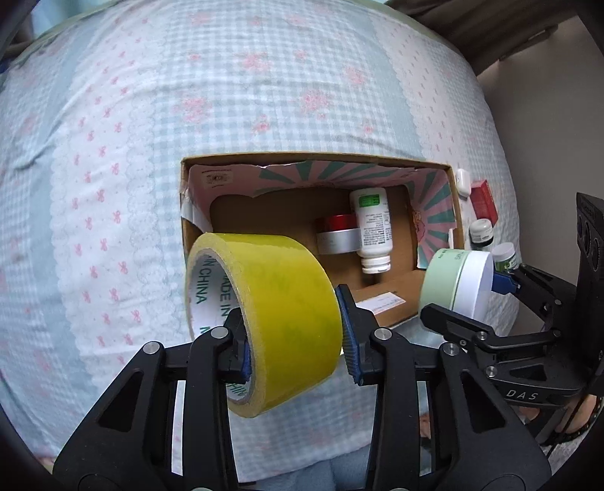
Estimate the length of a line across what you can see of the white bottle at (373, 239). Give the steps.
True size ≈ 10.6 cm
Opposite edges: (367, 188), (378, 272)
Size in pixels = √((378 - 367)² + (272 - 188)²) = 85 px
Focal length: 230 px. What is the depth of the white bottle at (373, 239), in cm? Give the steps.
Distance from the camera = focal length × true size / size in pixels = 230 × 10.6 / 85 = 28.7 cm
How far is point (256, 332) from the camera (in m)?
0.076
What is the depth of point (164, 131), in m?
0.234
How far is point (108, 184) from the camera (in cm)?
20.7
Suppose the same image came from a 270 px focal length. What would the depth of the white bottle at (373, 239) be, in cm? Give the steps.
Distance from the camera = focal length × true size / size in pixels = 270 × 10.6 / 85 = 33.7 cm
